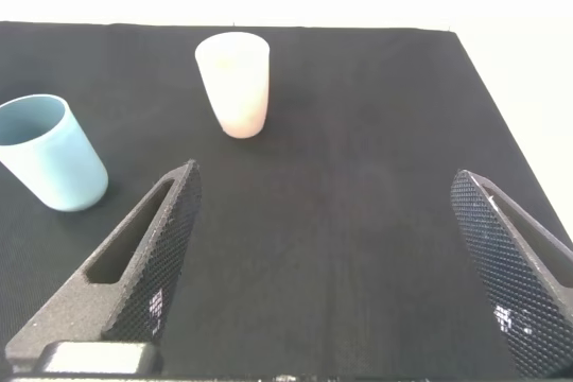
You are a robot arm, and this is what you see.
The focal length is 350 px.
What's the actual width across the teal-green cup at (x=45, y=151)? roughly 74mm
